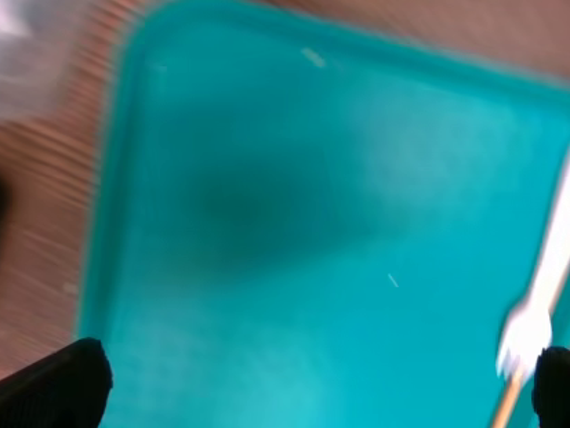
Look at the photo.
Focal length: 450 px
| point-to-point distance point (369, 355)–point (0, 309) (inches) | 9.4 |
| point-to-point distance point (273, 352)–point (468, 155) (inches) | 6.9 |
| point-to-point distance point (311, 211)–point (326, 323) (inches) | 2.9 |
